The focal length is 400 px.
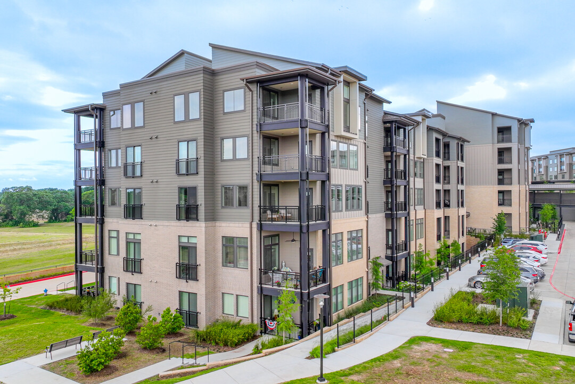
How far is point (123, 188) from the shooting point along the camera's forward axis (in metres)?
26.4

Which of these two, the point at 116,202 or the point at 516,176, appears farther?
the point at 516,176

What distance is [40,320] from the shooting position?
2478 centimetres

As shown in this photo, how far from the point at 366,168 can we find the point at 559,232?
43.9 m

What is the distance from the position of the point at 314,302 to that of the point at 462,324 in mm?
7673

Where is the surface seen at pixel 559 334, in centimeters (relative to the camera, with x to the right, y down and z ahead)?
(1264, 659, 1856)

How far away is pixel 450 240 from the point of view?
43844mm

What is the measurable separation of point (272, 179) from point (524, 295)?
50.6 feet

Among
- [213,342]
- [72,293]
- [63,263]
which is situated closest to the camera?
[213,342]

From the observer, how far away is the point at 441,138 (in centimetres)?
4331

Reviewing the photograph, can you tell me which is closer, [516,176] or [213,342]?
[213,342]

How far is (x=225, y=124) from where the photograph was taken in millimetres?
22797

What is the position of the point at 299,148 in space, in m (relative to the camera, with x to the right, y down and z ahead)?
(0.61, -2.22, 20.48)

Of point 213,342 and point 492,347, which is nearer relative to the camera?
point 492,347

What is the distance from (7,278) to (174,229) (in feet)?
78.6

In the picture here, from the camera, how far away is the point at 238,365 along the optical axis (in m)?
15.8

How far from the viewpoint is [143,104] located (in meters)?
25.3

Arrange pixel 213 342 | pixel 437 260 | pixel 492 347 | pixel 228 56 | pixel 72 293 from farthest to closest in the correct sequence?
pixel 437 260 > pixel 72 293 > pixel 228 56 > pixel 213 342 > pixel 492 347

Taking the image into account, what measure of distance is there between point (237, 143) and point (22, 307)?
2043cm

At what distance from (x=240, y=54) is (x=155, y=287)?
15.2 m

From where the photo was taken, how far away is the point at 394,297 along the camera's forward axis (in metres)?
27.6

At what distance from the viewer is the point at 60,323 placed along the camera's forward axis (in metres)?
23.8

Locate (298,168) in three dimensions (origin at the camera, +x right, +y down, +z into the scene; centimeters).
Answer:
(57, -124, 2084)
